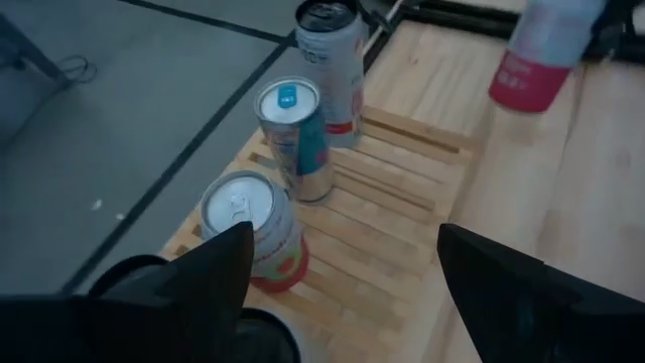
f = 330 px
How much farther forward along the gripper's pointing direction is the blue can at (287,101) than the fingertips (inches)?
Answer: Approx. 6.2 in.
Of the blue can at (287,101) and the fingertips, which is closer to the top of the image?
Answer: The blue can at (287,101) is nearer the top of the image than the fingertips.
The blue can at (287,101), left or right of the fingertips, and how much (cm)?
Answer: Approximately 3.9 cm left.
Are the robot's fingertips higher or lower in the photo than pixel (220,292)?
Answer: In the photo, the robot's fingertips appear higher than pixel (220,292).
